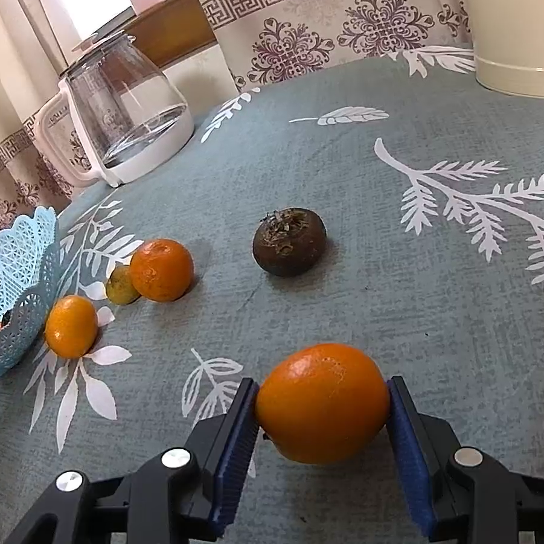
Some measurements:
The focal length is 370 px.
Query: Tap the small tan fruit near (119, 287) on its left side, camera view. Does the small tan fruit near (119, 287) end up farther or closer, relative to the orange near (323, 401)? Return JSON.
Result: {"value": "closer"}
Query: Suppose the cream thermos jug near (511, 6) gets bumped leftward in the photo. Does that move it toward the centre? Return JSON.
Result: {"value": "yes"}
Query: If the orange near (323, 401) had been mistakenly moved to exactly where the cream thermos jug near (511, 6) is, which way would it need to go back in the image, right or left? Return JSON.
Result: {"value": "left"}
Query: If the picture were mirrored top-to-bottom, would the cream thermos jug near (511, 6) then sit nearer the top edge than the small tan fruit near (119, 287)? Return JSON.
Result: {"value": "no"}
